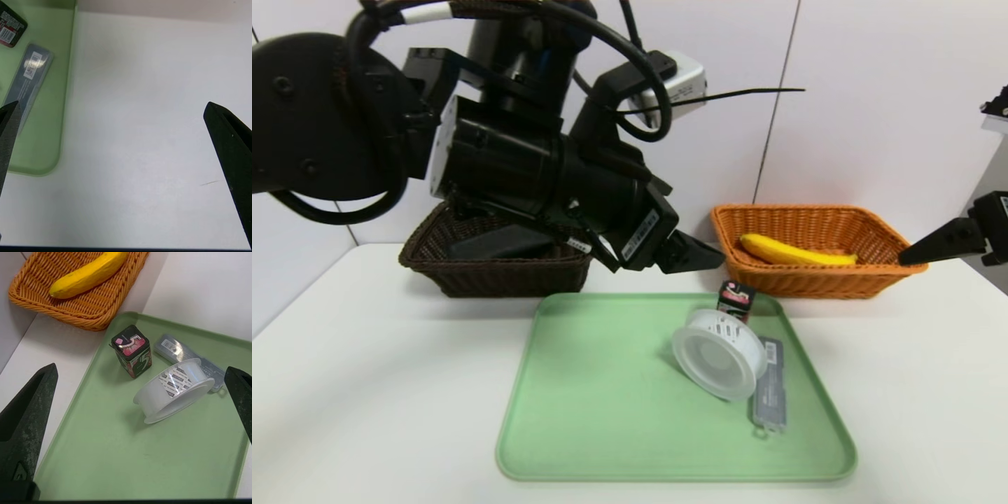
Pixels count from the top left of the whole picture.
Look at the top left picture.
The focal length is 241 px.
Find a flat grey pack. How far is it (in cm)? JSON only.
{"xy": [29, 78], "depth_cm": 31.2}
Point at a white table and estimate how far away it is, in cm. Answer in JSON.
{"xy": [167, 78], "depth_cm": 31.1}
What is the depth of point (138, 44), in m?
0.312
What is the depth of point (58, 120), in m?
0.327
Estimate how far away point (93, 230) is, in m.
0.335
